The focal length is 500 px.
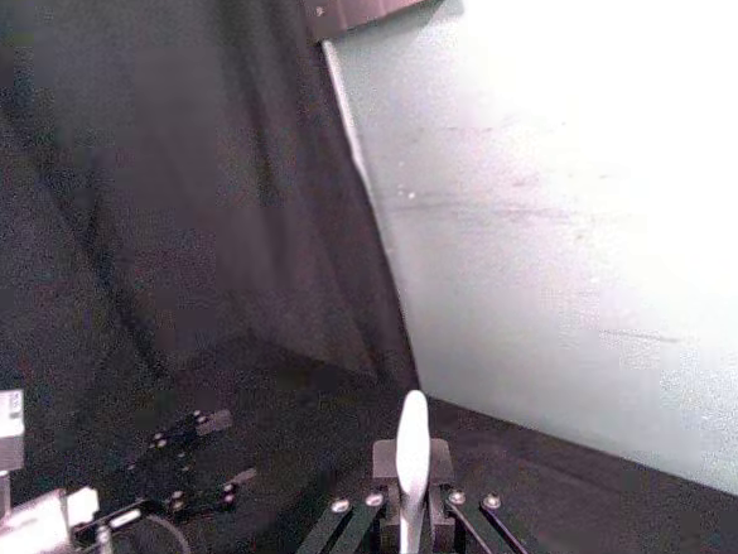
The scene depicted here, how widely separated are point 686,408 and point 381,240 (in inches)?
23.29

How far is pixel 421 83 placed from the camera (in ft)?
2.642

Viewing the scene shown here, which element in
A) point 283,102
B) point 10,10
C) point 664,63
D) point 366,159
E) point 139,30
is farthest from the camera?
point 366,159

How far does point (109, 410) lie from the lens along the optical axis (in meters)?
0.853

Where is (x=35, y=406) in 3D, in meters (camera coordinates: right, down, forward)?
(-0.531, 0.207, 0.795)

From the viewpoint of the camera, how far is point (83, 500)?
43.4 cm

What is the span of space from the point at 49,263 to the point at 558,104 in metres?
0.795

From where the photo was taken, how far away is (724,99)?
21.66 inches

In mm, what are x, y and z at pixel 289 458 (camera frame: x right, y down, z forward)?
(-98, 225, 618)

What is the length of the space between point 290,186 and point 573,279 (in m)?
0.531

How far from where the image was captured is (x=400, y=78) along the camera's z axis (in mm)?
830

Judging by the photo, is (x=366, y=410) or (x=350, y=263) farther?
(x=350, y=263)

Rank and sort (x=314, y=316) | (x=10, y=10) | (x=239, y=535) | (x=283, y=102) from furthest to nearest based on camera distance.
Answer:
(x=314, y=316), (x=283, y=102), (x=10, y=10), (x=239, y=535)

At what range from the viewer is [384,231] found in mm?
1020

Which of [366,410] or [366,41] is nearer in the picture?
[366,410]

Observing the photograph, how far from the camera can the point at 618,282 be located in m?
0.729

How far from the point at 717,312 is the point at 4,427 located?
78.1cm

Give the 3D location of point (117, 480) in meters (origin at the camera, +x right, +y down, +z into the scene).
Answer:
(-0.228, 0.185, 0.454)

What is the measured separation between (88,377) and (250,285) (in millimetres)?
315

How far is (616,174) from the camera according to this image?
66.6 cm

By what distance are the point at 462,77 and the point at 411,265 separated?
0.384 m

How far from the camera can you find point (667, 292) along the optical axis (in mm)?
687
